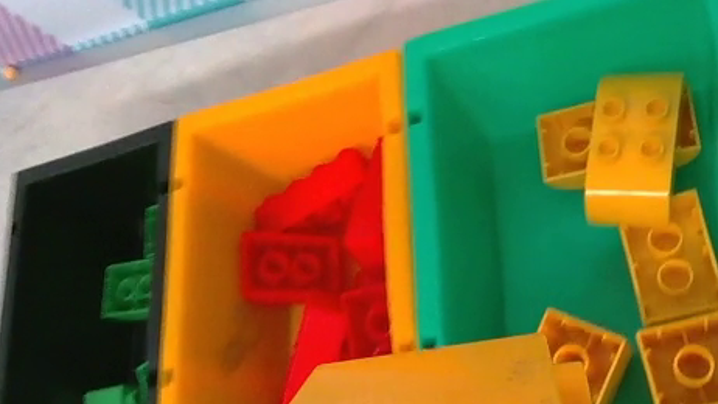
<question>Sliding the yellow-orange lego located at [690, 356] toward the red lego located at [286, 268]? Push it left or right, as the camera sees it?</question>
<answer>Left</answer>
<question>Listing them right to left as the camera sees them, which should I name first, the yellow-orange lego located at [690, 356] or the red lego located at [286, 268]?</question>
<answer>The yellow-orange lego</answer>
<question>With the gripper at the image centre, which of its sides is more likely to bump the orange bin located at [241, 149], left or right?</question>
<answer>Left</answer>
